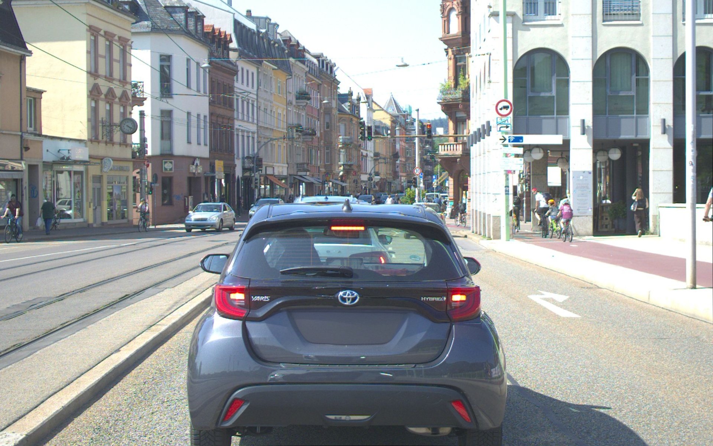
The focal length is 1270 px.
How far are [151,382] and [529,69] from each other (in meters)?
40.0

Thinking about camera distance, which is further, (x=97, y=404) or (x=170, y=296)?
(x=170, y=296)

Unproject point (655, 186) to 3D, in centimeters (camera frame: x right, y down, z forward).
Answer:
(1198, -124, 5049)

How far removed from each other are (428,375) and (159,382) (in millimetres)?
4188

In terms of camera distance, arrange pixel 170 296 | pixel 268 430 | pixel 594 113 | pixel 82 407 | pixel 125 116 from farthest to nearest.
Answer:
pixel 125 116, pixel 594 113, pixel 170 296, pixel 82 407, pixel 268 430

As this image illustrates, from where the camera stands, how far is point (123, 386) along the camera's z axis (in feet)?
33.4

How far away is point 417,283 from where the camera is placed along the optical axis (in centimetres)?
661

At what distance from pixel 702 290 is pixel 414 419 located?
13.2 metres

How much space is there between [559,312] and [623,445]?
9645mm

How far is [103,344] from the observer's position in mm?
12446

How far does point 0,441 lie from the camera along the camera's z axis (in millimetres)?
7448

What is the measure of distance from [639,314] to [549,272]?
9.07m

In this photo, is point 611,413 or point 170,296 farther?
point 170,296

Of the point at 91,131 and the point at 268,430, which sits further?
the point at 91,131

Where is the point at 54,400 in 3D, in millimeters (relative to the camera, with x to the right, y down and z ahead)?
(-2117, 1272, 8988)

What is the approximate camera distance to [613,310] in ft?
59.8

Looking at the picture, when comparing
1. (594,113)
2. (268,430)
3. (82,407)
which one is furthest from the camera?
(594,113)

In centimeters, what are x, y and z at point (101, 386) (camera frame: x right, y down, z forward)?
(-192, 127, 964)

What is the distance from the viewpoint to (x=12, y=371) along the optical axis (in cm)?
1060

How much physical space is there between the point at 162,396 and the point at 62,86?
59.9 metres

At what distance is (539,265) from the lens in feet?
97.2

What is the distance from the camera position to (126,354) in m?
11.6

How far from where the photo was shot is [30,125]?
58.1 m
